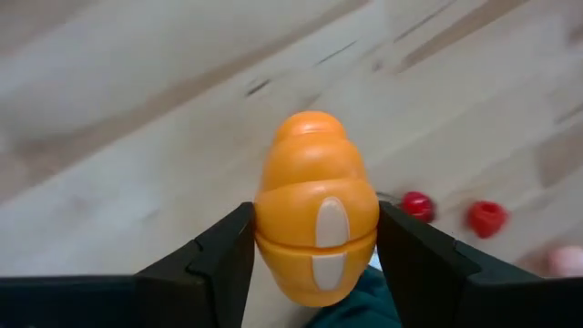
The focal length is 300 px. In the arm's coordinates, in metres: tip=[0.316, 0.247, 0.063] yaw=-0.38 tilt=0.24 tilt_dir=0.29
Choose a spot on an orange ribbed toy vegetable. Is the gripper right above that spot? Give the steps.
Orange ribbed toy vegetable: at (316, 203)
Spot straight below the gripper: (320, 218)
Gap right in the picture ≈ -0.007 m
Gap up in the picture ≈ 0.012 m
Picture right, in the arm's axes = (cos(yaw), sin(yaw)) = (cos(-0.38), sin(-0.38)) = (0.929, -0.371)
Picture up, in the arm's axes = (-sin(yaw), cos(yaw)) = (0.371, 0.929)
Move = gap right × picture right + gap up × picture up = -0.007 × (0.929, -0.371) + 0.012 × (0.371, 0.929) = (-0.002, 0.014) m
Target = tip + move = (0.316, 0.247) + (-0.002, 0.014) = (0.314, 0.261) m
Length of the move = √((-0.002)² + 0.014²) = 0.014 m
Lined up (within 0.02 m)? 0.014 < 0.02, so yes
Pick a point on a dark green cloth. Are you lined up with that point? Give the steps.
Dark green cloth: at (365, 310)
Spot straight below the gripper: (320, 218)
Gap right in the picture ≈ 0.049 m
Gap up in the picture ≈ -0.093 m
Picture right, in the arm's axes = (cos(yaw), sin(yaw)) = (cos(-0.38), sin(-0.38)) = (0.929, -0.371)
Picture up, in the arm's axes = (-sin(yaw), cos(yaw)) = (0.371, 0.929)
Move = gap right × picture right + gap up × picture up = 0.049 × (0.929, -0.371) + (-0.093) × (0.371, 0.929) = (0.011, -0.105) m
Target = tip + move = (0.316, 0.247) + (0.011, -0.105) = (0.327, 0.142) m
Length of the move = √(0.011² + (-0.105)²) = 0.106 m
Lined up (within 0.02 m)? 0.106 ≥ 0.02, so no
